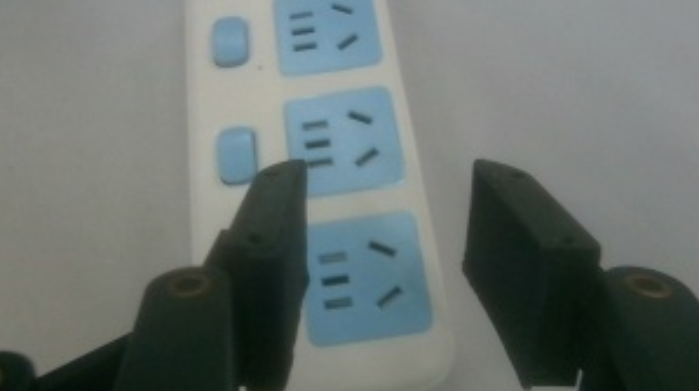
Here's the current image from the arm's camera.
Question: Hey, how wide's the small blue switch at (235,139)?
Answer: The true width of the small blue switch at (235,139) is 1.3 cm.

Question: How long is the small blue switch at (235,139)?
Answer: Taking its longest dimension, the small blue switch at (235,139) measures about 1.8 cm.

